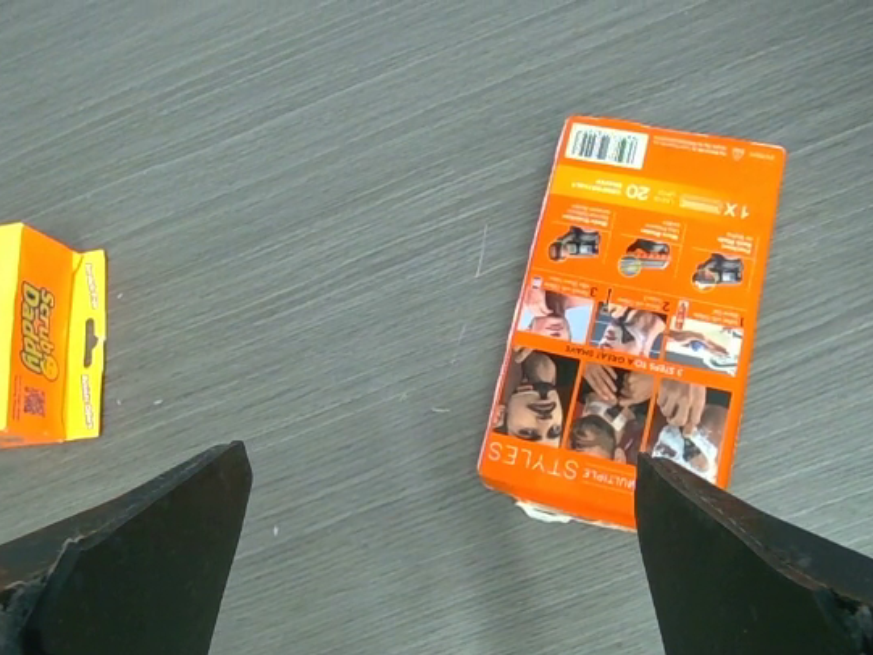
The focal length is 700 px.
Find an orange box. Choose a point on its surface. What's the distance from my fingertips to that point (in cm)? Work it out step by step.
Where the fingertips would meet: pixel (436, 468), depth ~ 14.9 cm
Orange box: pixel (620, 386), depth ~ 29.7 cm
Forward = object depth - fingertip depth = 29.7 - 14.9 = 14.8 cm
Right of the fingertips ~ 7.5 cm
Down from the fingertips ~ -1.8 cm
Distance = sqrt(forward**2 + right**2 + down**2) = sqrt(14.8**2 + 7.5**2 + (-1.8)**2) = 16.7 cm
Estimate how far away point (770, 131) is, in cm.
33.9
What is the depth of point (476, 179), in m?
0.354
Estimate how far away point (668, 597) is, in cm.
12.6
